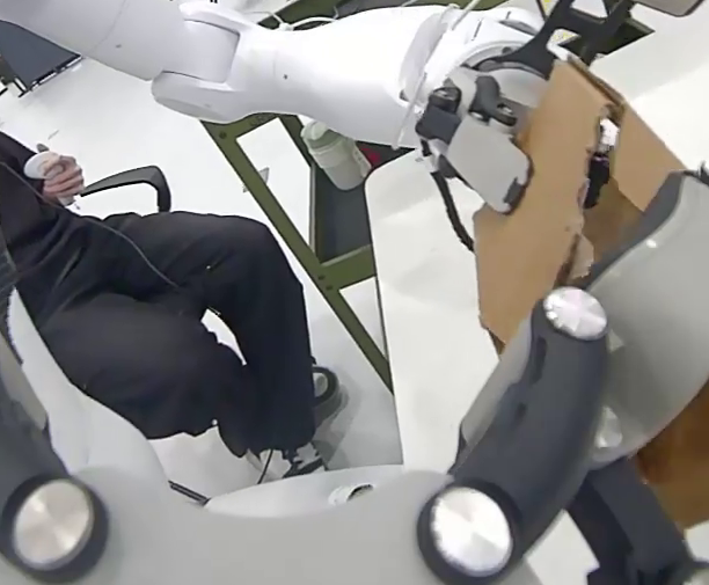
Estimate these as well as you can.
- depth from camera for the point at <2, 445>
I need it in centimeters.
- 6.7 cm
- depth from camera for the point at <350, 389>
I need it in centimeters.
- 128.6 cm
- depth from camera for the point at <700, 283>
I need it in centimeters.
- 8.7 cm
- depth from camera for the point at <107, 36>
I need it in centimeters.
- 40.9 cm
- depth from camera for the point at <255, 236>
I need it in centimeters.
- 97.6 cm
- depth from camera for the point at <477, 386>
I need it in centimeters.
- 49.8 cm
